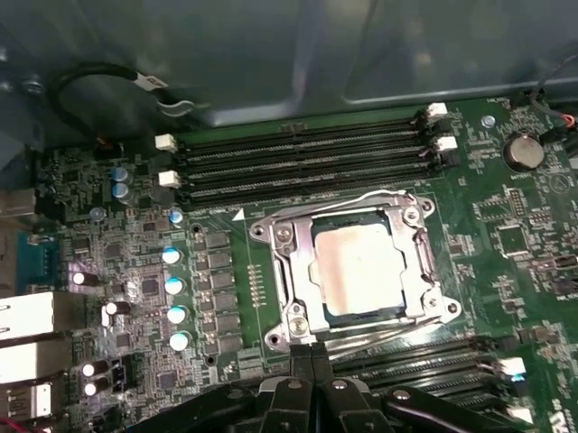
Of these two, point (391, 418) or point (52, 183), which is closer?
point (391, 418)

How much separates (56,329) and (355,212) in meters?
0.148

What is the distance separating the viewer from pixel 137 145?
0.198m

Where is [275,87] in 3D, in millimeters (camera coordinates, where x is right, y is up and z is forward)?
(-6, 67, 182)

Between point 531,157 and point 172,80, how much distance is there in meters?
0.200

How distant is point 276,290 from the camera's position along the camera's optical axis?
7.21 inches

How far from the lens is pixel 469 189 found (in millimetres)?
204

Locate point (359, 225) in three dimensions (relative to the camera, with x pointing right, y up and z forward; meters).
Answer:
(0.038, -0.003, 0.190)

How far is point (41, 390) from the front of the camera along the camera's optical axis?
0.152m

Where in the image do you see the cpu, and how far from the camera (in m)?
[358, 268], 0.181 m

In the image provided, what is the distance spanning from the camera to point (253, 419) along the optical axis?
0.100 metres

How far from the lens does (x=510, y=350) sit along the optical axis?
0.543 feet

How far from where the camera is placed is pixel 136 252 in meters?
0.184

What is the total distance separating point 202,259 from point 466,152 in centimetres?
16.2

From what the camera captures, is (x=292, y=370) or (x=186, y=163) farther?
(x=186, y=163)

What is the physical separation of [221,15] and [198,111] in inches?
2.60

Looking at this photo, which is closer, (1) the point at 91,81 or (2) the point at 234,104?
(1) the point at 91,81

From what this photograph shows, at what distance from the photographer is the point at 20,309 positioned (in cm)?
14.6
